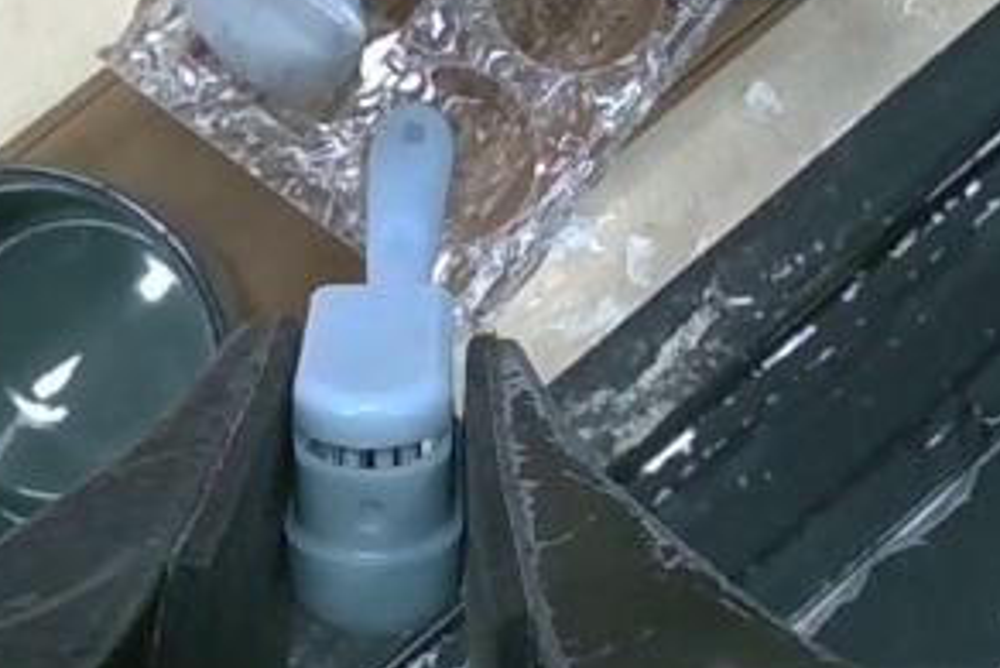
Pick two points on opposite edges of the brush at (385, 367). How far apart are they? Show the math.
Actual size ≈ 1.3 cm
Edges: (295, 366), (459, 369)
Size in pixels = √((459 - 295)² + (369 - 366)²) = 164 px
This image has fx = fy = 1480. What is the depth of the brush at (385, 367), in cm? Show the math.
Distance = focal length · actual size / size in pixels = 1480 · 1.3 / 164 = 11.7 cm
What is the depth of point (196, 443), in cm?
10.5
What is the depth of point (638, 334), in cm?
42.1
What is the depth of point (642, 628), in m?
0.076
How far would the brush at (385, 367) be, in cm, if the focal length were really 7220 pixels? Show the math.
Distance = focal length · actual size / size in pixels = 7220 · 1.3 / 164 = 57.2 cm
